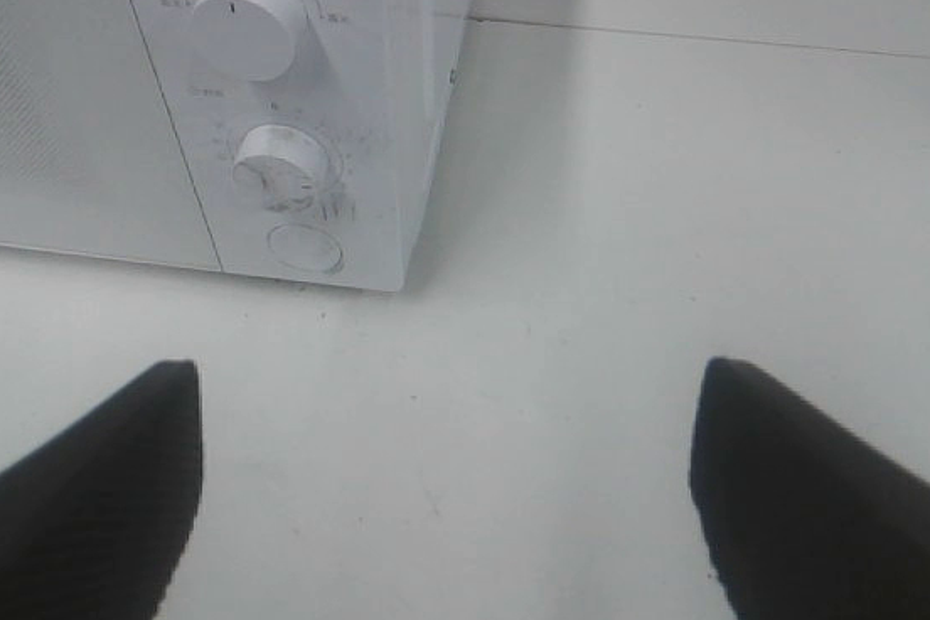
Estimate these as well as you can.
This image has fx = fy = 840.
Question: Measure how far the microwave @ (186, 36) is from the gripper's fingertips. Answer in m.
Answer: 0.233 m

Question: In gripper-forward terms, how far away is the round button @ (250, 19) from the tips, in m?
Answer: 0.185 m

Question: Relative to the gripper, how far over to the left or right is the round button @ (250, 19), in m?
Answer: left: 0.063 m

